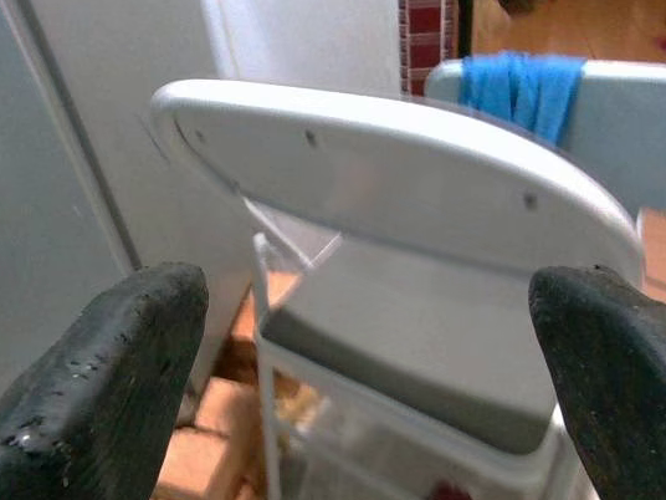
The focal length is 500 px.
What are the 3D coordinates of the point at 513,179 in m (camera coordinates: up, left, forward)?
(0.033, -0.086, 0.238)

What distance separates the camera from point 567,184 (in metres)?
0.232

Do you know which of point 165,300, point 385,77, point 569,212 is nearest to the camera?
point 165,300

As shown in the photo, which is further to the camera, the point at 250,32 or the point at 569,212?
the point at 250,32

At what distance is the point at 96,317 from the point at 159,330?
10 millimetres

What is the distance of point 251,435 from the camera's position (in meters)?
0.821

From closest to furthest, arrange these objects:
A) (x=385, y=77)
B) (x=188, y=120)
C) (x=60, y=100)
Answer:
(x=188, y=120), (x=60, y=100), (x=385, y=77)

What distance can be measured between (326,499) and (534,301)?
0.871 meters

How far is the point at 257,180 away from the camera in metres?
0.406

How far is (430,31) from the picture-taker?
70.0cm

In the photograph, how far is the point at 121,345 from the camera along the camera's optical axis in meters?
0.066

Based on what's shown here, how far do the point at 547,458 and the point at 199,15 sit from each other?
77.0cm

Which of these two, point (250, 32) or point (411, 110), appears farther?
point (250, 32)

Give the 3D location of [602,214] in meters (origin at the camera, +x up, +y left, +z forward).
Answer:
(0.017, -0.127, 0.235)

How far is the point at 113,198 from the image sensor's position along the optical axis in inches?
23.09

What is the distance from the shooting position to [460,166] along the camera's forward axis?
245 millimetres

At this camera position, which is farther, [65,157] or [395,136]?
[65,157]

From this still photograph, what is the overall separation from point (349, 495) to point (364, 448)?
0.292 feet

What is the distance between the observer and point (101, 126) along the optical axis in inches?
22.26

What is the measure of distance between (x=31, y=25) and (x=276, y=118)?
0.345 meters

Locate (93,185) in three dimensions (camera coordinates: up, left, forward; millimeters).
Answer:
(71, 267, 554)

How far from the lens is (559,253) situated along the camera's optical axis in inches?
11.11

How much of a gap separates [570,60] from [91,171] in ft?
1.831
